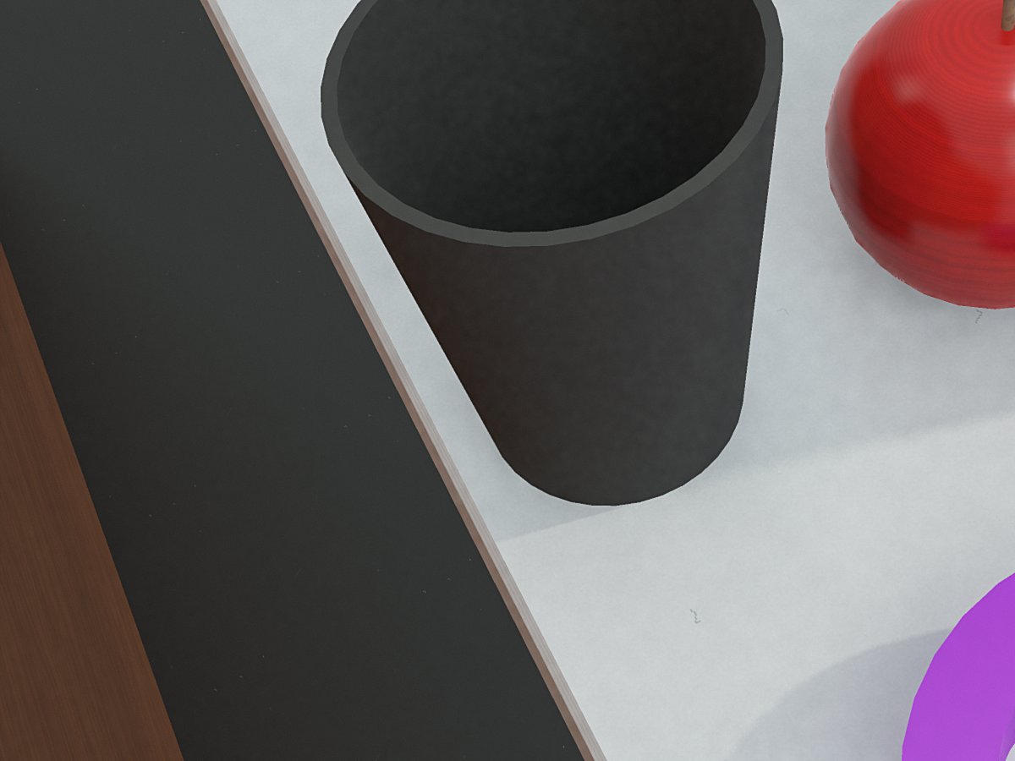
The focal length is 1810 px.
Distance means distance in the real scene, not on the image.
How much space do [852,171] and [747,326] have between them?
0.135 ft

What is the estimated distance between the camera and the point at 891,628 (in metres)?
0.358

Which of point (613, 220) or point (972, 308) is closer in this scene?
point (613, 220)

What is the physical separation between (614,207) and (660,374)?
0.212 ft

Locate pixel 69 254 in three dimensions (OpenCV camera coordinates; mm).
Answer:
(-397, -115, 1641)

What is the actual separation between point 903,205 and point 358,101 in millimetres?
111

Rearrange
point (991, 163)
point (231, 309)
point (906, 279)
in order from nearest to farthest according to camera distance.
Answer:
point (991, 163), point (906, 279), point (231, 309)

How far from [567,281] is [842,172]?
9.6 centimetres

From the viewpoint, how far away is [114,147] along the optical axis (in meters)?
1.710

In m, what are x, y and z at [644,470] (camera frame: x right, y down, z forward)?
(0.028, 0.018, 0.370)

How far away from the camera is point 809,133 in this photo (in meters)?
0.434

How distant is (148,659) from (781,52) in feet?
3.803

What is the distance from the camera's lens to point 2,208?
1688 millimetres

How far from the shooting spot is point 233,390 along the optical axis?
4.998 feet

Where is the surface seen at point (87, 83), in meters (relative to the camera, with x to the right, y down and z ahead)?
(-0.409, -0.290, 1.766)

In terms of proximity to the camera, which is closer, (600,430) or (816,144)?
(600,430)

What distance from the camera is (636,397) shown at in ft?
1.124

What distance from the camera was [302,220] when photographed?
162.0 cm

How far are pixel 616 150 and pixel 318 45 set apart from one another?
0.129 meters

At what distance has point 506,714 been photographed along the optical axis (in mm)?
1315

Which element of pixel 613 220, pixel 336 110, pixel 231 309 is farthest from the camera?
pixel 231 309

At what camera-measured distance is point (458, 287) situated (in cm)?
31.3
